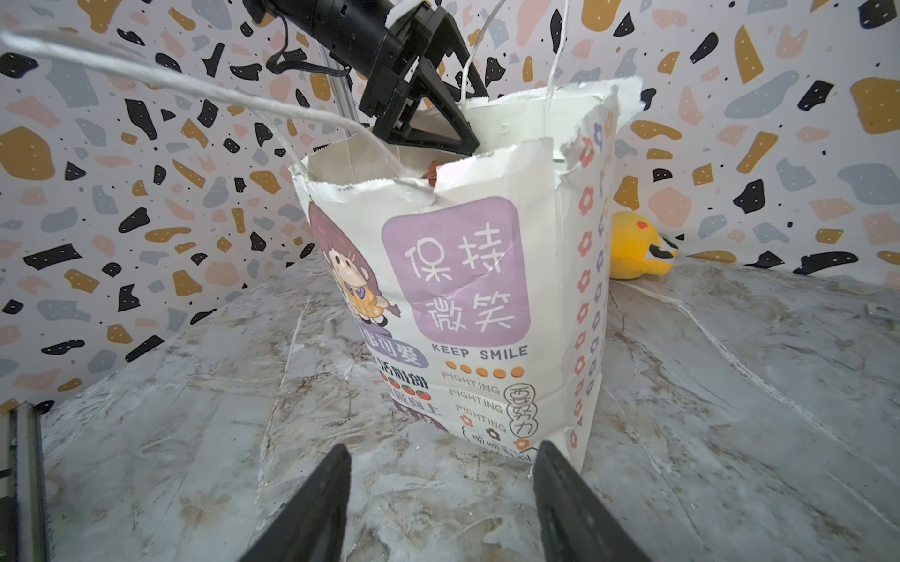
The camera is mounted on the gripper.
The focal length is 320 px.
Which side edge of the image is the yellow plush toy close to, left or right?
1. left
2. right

2

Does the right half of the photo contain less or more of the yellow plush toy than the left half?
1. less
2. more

2

